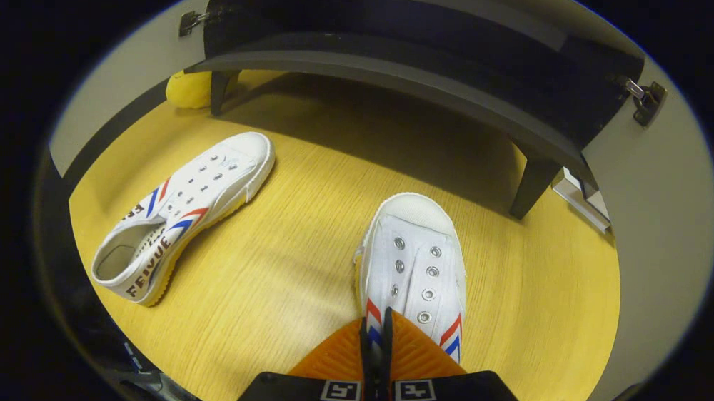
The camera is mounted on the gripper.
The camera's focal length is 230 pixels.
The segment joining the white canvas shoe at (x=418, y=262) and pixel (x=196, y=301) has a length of 19.0 cm.
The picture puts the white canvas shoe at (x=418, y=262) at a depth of 14.7 cm.
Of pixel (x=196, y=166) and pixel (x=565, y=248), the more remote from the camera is pixel (x=565, y=248).
